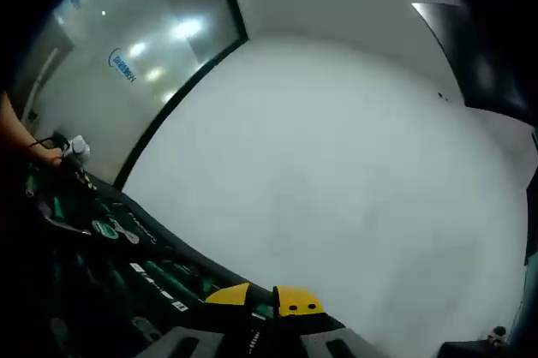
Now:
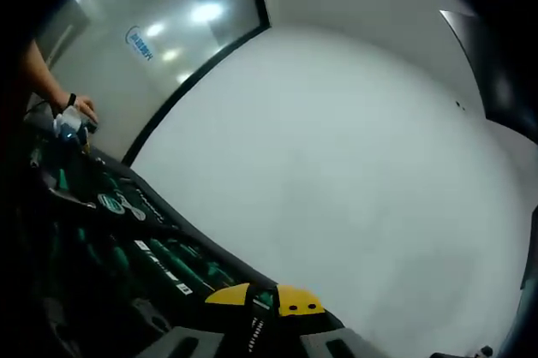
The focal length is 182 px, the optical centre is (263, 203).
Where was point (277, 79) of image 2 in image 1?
[258, 91]
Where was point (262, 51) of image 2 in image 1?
[242, 65]
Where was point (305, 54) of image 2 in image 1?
[284, 64]
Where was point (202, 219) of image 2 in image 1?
[196, 237]
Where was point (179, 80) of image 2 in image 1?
[163, 100]
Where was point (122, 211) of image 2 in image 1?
[115, 235]
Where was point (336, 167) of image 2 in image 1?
[323, 174]
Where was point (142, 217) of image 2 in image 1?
[136, 241]
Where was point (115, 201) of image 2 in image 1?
[108, 227]
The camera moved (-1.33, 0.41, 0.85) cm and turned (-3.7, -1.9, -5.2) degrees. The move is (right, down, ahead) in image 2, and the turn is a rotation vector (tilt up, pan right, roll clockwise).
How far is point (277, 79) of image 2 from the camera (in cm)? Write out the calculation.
Same point in image 1: (258, 91)
Lens distortion: too large to triangulate
Depth by eye ≈ 79.1 cm
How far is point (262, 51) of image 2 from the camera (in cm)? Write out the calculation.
Same point in image 1: (242, 65)
Lens distortion: too large to triangulate
Depth by eye ≈ 89.5 cm
